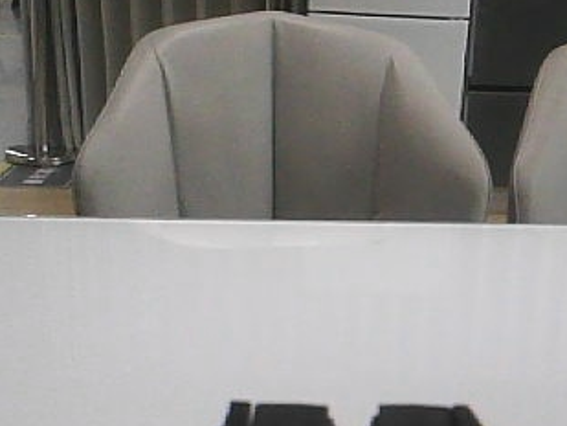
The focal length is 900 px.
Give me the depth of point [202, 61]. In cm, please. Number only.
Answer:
112.8
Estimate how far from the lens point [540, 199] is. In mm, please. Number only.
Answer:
1090
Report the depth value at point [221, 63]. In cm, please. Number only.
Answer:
113.9
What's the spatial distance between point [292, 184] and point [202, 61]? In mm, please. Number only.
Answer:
188
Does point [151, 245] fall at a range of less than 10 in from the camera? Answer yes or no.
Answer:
No
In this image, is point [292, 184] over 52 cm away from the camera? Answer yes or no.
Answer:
Yes
